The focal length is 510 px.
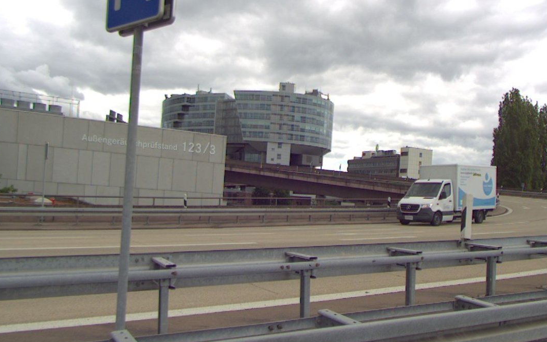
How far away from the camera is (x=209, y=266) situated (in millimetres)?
4100

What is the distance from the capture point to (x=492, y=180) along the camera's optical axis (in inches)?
1091

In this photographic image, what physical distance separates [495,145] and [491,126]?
11.6 feet

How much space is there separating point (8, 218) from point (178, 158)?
53.8 metres

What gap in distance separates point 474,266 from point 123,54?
7.34 m

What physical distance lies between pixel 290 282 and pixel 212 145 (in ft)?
226

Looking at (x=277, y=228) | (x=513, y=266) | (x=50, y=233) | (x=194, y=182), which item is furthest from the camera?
(x=194, y=182)

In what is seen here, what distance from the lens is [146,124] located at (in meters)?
71.0

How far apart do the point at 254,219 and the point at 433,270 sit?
15041mm

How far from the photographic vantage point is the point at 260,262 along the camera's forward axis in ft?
14.2

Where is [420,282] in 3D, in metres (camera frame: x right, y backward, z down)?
(2.03, -6.86, 1.48)

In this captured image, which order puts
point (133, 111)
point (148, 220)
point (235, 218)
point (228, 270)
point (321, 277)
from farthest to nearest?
point (235, 218) → point (148, 220) → point (321, 277) → point (228, 270) → point (133, 111)

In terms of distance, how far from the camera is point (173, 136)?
2855 inches

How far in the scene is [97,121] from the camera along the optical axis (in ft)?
224

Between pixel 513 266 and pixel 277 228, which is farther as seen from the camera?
pixel 277 228

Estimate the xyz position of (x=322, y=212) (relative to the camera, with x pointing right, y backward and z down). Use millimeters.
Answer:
(2569, -26390, 2115)

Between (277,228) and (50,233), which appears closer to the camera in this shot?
(50,233)

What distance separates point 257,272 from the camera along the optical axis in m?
4.88

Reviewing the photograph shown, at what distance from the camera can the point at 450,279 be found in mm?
7173

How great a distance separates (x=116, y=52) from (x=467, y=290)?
4.83m

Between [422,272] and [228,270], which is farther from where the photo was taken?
[422,272]

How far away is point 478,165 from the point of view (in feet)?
87.2

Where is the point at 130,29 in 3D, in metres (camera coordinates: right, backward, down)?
(-0.90, -3.28, -0.86)
